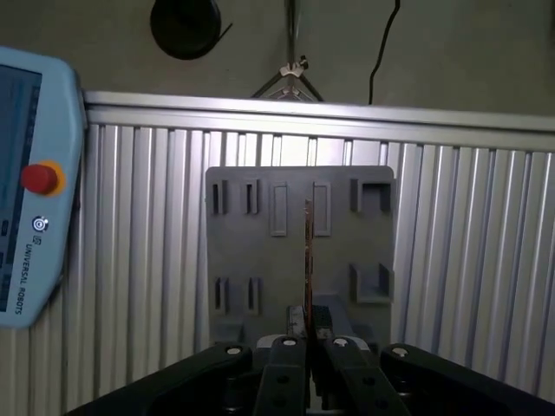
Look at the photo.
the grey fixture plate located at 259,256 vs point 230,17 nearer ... The grey fixture plate located at 259,256.
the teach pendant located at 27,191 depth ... 35 centimetres.
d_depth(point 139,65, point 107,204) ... 81 centimetres.
